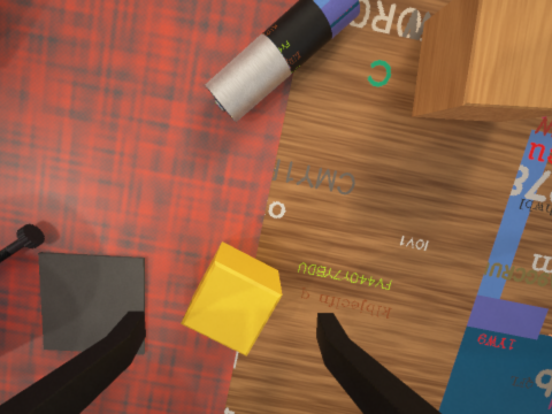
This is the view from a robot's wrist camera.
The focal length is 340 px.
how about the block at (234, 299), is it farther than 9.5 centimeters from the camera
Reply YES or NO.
YES
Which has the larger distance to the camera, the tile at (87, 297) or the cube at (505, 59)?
the tile
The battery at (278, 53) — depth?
around 13.8 centimeters
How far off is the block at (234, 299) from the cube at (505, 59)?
around 13.5 centimeters
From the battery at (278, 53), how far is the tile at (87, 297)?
around 15.2 centimeters
